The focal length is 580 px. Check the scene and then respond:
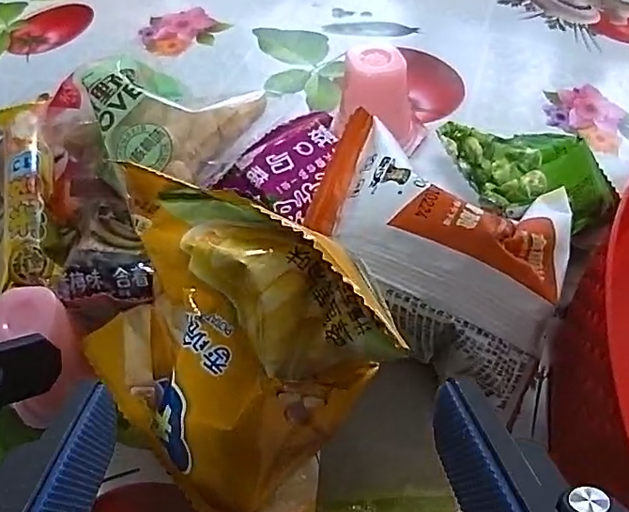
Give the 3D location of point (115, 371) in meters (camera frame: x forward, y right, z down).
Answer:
(0.170, -0.062, 0.036)

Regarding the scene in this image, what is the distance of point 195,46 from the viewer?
31.9 centimetres

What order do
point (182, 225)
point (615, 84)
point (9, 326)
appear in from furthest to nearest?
1. point (615, 84)
2. point (9, 326)
3. point (182, 225)

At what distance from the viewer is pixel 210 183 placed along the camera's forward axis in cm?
20.7

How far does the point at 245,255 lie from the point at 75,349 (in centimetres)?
8.3

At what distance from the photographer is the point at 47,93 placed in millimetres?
300

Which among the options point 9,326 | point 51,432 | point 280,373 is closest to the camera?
point 51,432

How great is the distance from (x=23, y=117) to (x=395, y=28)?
21.5 centimetres

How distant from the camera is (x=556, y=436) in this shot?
168 mm

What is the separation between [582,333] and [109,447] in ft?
0.429

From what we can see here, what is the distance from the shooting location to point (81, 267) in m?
0.185

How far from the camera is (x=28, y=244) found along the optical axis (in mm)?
206

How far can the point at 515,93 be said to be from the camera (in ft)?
0.933

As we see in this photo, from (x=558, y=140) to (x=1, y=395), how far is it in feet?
0.659

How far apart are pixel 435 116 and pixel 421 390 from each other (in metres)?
0.143

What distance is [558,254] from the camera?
16.2cm

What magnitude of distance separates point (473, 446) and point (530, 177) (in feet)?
0.406

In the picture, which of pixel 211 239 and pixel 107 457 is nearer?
pixel 107 457

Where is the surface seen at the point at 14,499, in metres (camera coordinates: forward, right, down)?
(0.074, -0.045, 0.038)

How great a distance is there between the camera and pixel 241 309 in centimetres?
12.9

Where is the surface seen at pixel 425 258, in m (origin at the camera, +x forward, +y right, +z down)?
(0.155, 0.030, 0.001)

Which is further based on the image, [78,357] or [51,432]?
[78,357]

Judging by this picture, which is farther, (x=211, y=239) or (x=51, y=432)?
(x=211, y=239)
